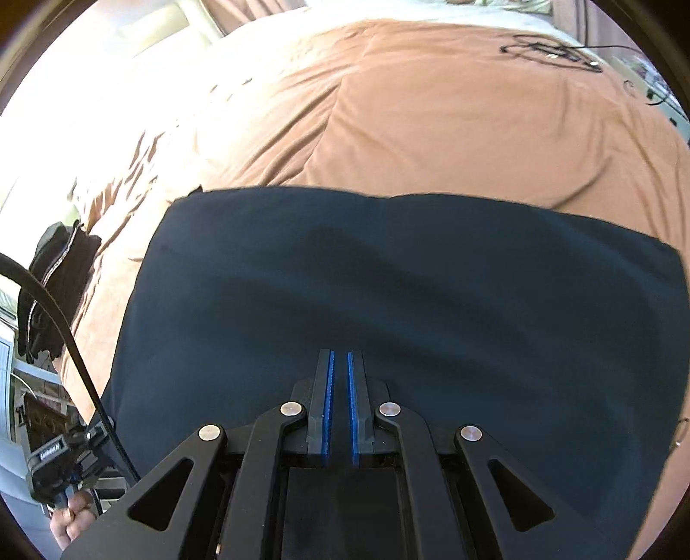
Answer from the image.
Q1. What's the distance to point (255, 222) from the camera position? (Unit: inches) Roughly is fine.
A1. Its depth is about 6 in.

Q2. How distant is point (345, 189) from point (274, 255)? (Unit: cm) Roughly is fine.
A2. About 7 cm, straight-line.

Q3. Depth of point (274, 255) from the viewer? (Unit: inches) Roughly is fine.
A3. About 6 in from the camera.

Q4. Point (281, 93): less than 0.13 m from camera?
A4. no

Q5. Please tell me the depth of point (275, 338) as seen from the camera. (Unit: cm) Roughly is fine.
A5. That's 13 cm.

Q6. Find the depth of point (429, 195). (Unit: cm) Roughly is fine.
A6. Estimated at 15 cm.

